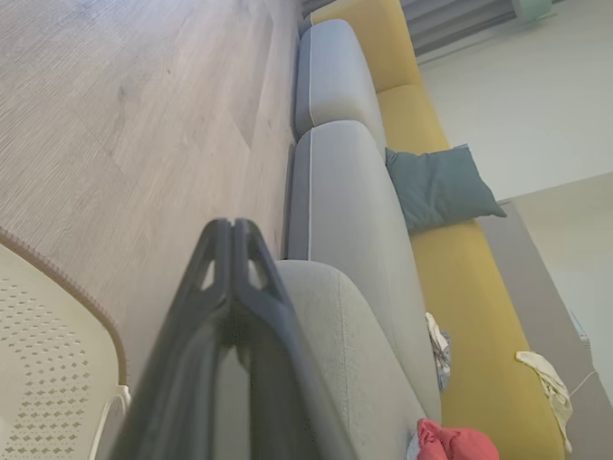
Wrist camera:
**Question:** Please tell me the depth of the spot at pixel column 305, row 32 as seen from the camera. I need it in meters. Digits only.
**Answer:** 2.84

**Question:** What distance is the spot at pixel column 608, row 11 from the camera at? I need it in meters. Digits only.
**Answer:** 3.22

**Question:** checking depth order, the spot at pixel column 12, row 312 or the spot at pixel column 312, row 129 nearer the camera?
**Answer:** spot at pixel column 12, row 312

**Question:** Looking at this photo, what's the depth of the spot at pixel column 404, row 349? I need it in meters. Digits only.
**Answer:** 1.18

